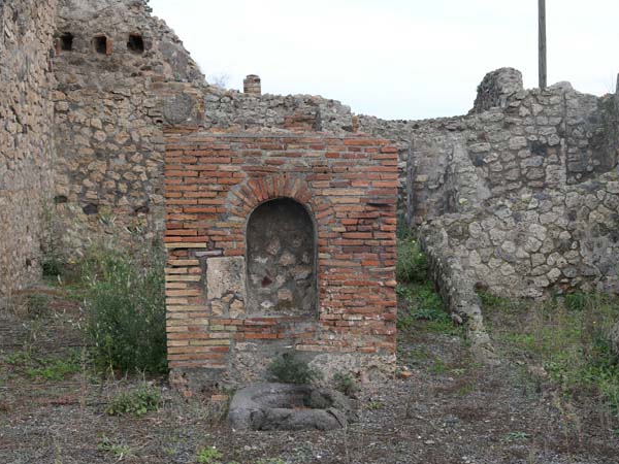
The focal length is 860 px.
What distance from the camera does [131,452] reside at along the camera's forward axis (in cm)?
522

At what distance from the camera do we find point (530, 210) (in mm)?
9978

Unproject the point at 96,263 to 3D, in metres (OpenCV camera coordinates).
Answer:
(-2.77, 0.41, 11.41)

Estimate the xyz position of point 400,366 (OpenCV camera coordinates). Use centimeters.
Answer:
(75, 110, 709)

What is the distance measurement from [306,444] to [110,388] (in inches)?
73.3

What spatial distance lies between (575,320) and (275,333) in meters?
3.64

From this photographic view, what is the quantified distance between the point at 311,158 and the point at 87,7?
6928 mm

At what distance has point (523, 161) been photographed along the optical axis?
1341 centimetres

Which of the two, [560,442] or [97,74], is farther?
[97,74]

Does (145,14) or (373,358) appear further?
(145,14)

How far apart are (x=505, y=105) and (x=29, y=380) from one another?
9.33 meters

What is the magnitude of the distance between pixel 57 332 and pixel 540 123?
839 centimetres

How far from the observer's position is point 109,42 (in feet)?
40.0

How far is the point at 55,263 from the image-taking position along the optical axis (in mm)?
11461

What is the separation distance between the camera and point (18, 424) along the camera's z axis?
5.76 metres

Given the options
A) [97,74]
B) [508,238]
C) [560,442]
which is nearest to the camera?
[560,442]

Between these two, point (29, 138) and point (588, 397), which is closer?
point (588, 397)

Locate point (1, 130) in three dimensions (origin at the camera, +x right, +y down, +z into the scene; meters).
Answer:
(-3.41, -1.13, 9.69)

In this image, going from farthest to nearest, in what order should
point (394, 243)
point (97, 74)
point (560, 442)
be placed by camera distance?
point (97, 74) > point (394, 243) > point (560, 442)

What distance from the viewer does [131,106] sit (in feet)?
40.0

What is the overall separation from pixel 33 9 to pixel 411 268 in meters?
5.72

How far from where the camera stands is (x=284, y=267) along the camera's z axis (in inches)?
277

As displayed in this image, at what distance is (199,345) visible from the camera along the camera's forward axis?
656 cm
